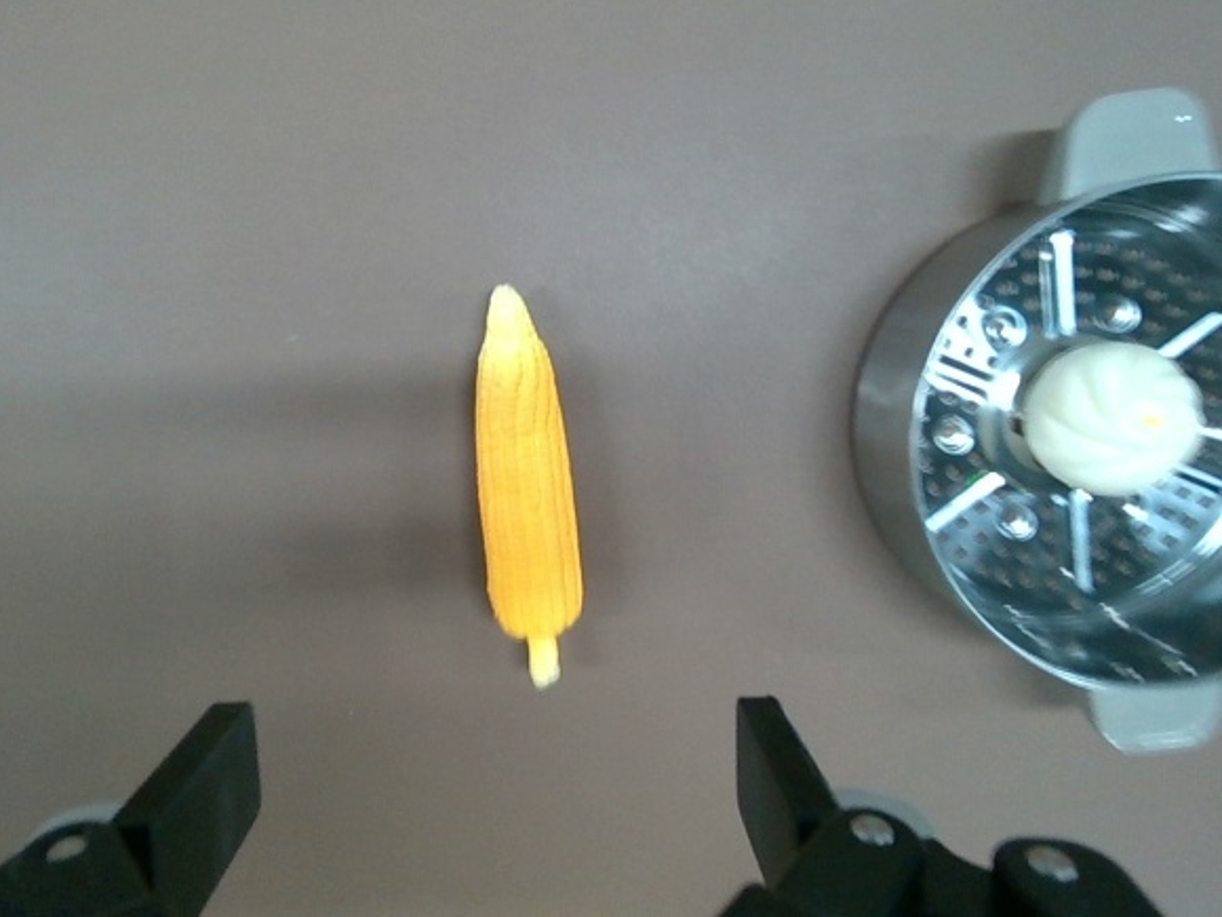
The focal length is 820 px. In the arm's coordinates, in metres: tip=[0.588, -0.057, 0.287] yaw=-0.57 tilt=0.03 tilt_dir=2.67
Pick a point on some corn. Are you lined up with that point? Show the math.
Corn: pixel (527, 500)
Spot straight below the gripper: (541, 476)
Offset right in the picture ≈ -0.007 m
Offset up in the picture ≈ -0.012 m
Picture right, in the arm's axes = (cos(yaw), sin(yaw)) = (cos(-0.57), sin(-0.57)) = (0.842, -0.540)
Picture up, in the arm's axes = (-sin(yaw), cos(yaw)) = (0.540, 0.842)
Move = offset right × picture right + offset up × picture up = -0.007 × (0.842, -0.540) + (-0.012) × (0.540, 0.842) = (-0.012, -0.006) m
Target = tip + move = (0.588, -0.057) + (-0.012, -0.006) = (0.576, -0.063) m
Distance to move = √((-0.012)² + (-0.006)²) = 0.013 m
Lined up (within 0.02 m)? 0.013 < 0.02, so yes
